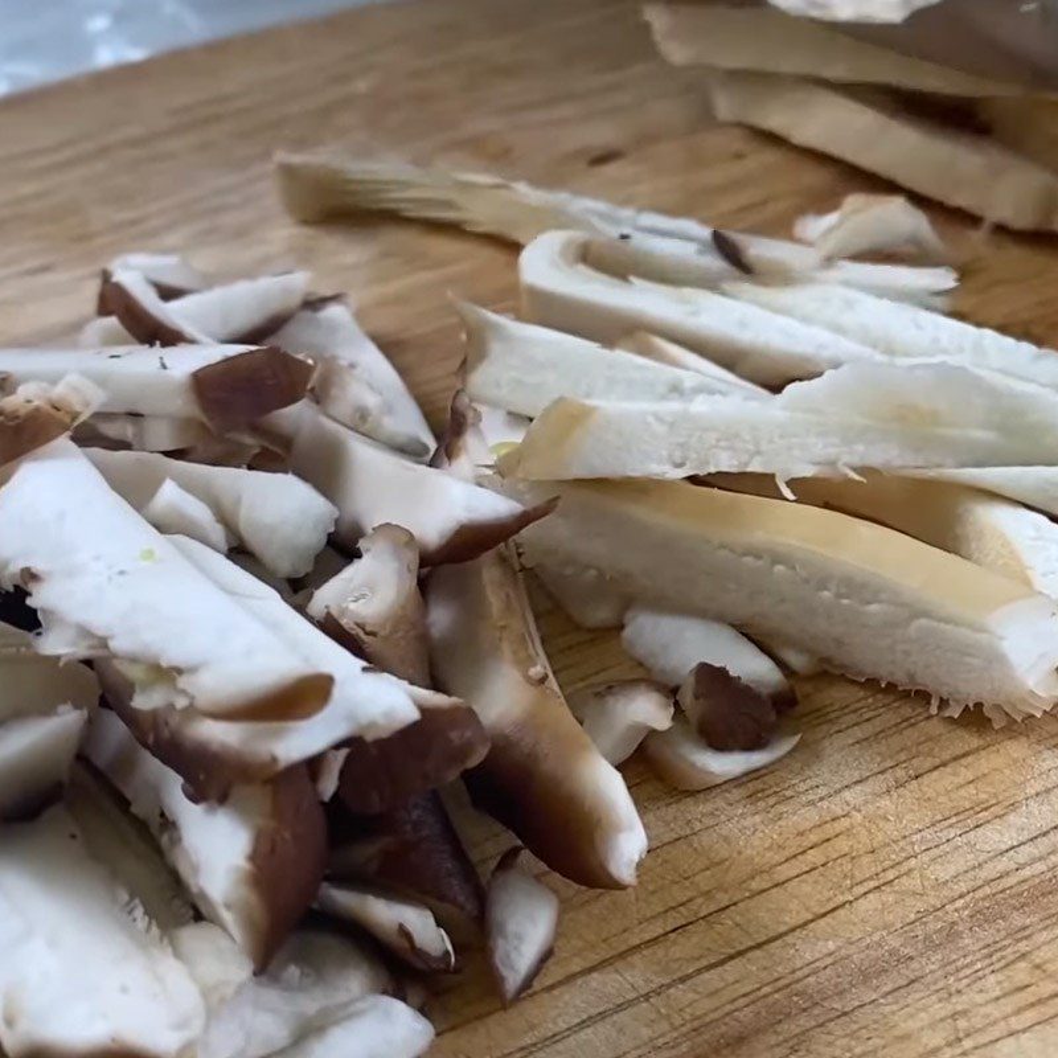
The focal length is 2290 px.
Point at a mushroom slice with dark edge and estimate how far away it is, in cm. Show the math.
Location: (556, 212)
Edge pixels: (275, 164), (952, 286)
Size in the image = sqrt((952 - 275)^2 + (286 - 164)^2) = 688 px
True size: about 7.7 cm
Depth = focal length * true size / size in the image = 2290 * 7.7 / 688 = 25.6 cm
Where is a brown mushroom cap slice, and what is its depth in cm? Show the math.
Location: (529, 729)
Edge pixels: (450, 568), (606, 885)
Size in the image = sqrt((606 - 450)^2 + (885 - 568)^2) = 353 px
True size: about 2.9 cm
Depth = focal length * true size / size in the image = 2290 * 2.9 / 353 = 18.8 cm
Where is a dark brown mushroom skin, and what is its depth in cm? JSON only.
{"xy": [729, 709], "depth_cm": 19.4}
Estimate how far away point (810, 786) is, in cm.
19.6
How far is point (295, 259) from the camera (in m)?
0.264
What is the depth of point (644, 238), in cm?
24.9
